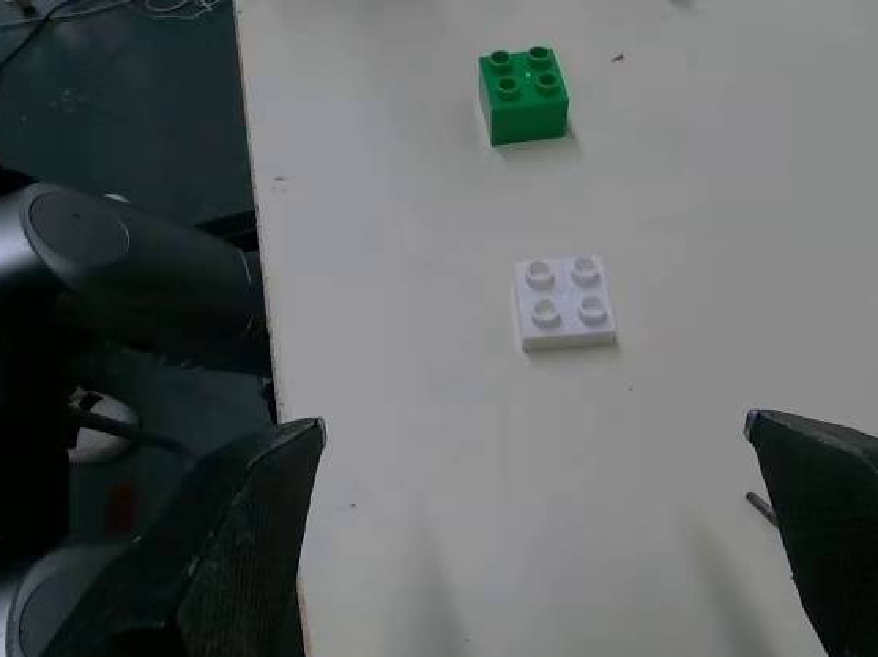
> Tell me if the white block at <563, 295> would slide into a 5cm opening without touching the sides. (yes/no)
yes
